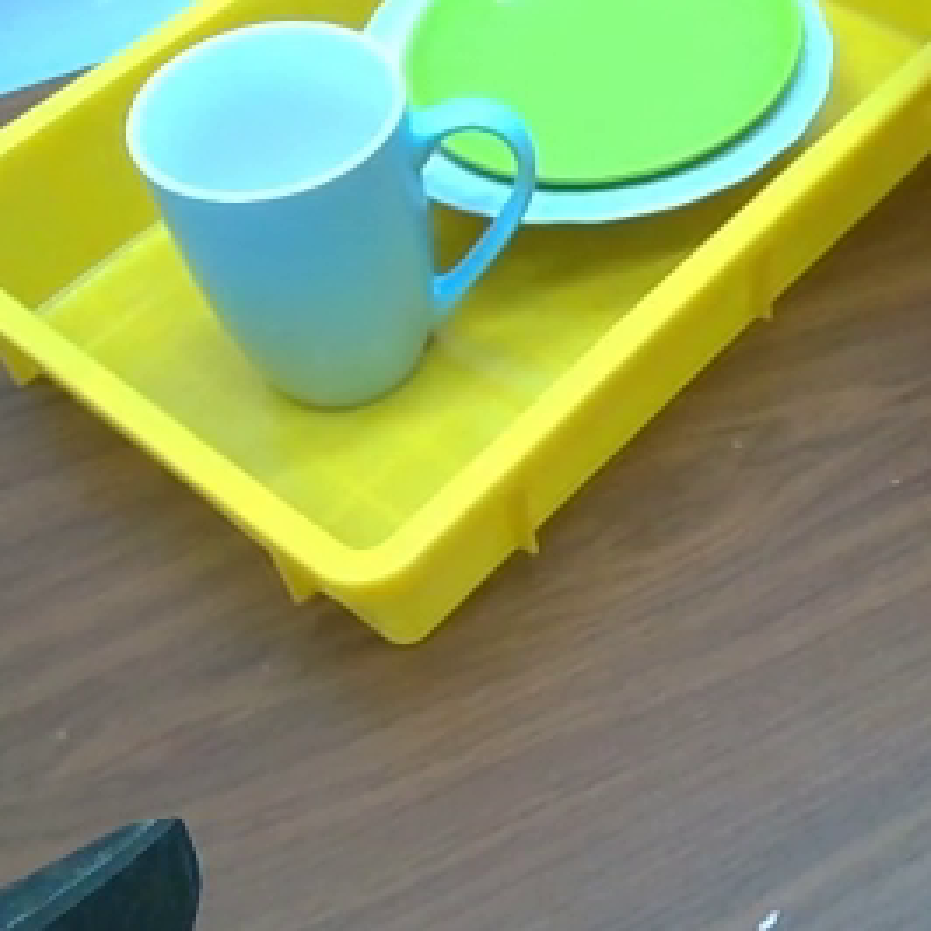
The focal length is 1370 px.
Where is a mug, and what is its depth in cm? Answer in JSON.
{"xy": [281, 148], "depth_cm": 42.4}
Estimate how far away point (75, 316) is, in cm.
50.6
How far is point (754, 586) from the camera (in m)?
0.432
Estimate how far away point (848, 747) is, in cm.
40.2
